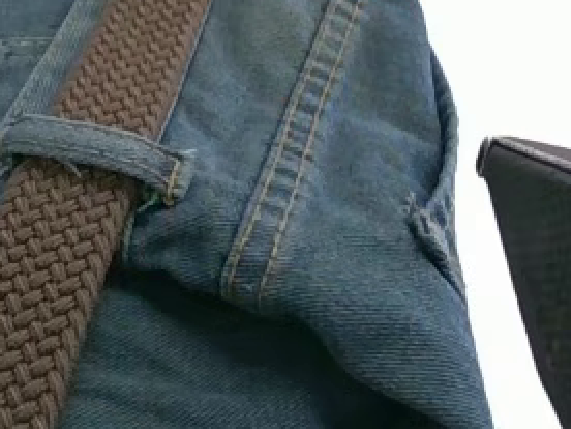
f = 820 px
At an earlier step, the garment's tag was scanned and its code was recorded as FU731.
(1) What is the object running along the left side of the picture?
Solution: It is a brown woven belt.
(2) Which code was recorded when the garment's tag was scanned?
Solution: FU731
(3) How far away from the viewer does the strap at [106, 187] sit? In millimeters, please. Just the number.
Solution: 168
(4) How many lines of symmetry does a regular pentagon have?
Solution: Five lines of symmetry
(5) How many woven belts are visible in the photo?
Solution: One woven belt
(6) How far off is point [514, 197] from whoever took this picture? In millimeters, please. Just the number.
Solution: 98
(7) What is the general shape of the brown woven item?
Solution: A long, flat strip
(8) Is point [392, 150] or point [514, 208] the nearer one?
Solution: point [514, 208]
